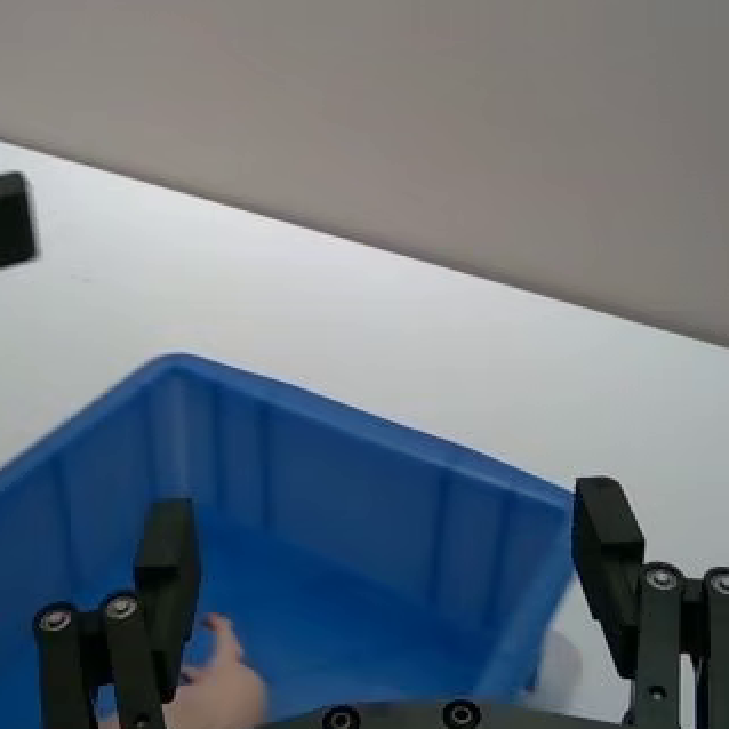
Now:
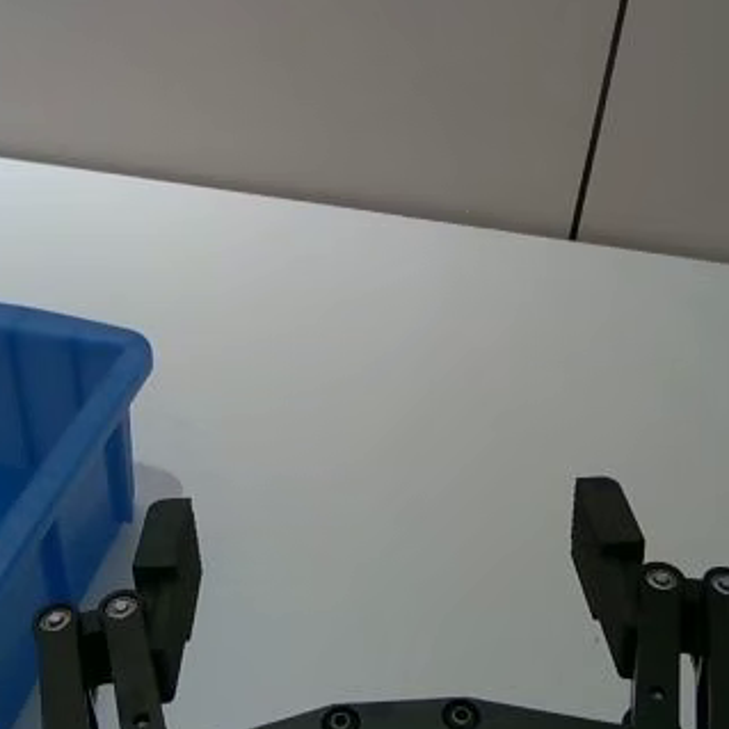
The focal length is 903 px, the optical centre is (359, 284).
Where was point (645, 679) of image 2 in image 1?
on the gripper
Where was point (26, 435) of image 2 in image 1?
[433, 572]
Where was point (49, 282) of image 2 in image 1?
[434, 393]
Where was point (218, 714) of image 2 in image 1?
out of view
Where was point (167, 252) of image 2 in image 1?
[550, 377]
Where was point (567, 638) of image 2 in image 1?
out of view
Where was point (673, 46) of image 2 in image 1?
out of view
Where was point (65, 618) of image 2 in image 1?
on the gripper
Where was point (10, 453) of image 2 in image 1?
[411, 585]
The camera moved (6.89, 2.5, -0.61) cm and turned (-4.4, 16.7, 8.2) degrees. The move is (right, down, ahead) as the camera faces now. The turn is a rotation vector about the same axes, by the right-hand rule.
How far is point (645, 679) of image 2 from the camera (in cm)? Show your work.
Match in image 1: it moves with the camera, so can't triangulate
Estimated depth: about 13.4 cm
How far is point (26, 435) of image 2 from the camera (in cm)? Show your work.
Match in image 1: (433, 572)
Lens distortion: small
With the camera's turn undone = (433, 572) rotated by (4.4, -16.7, -8.2) degrees = (204, 506)
Parallax in x = 204 - 26 = 178 px
Pixels from centre = 204 - 359 = -155 px
Depth = (focal length * move right - pixels from centre * move ahead) / parallax = (903 * 6.89 - (-155) * (-0.61)) / 178 = (6221.67 - 94.55) / 178 = 6127.12 / 178 = 34.4 cm
